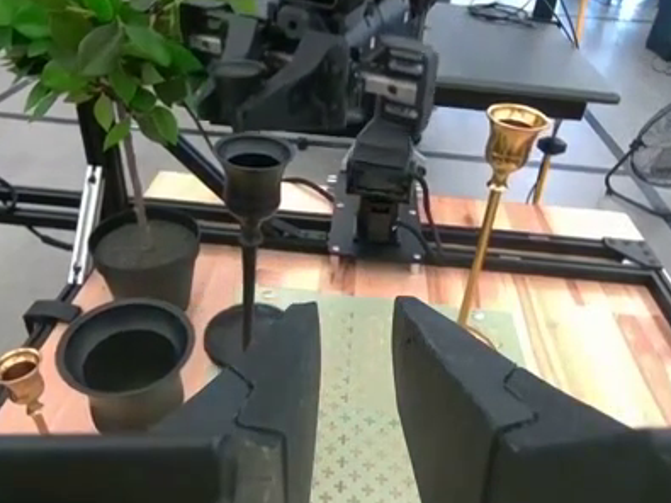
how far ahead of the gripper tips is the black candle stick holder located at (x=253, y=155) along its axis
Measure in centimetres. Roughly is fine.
I'd say 13 centimetres.

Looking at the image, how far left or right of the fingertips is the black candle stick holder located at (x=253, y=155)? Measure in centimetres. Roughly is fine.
3 centimetres to the left.

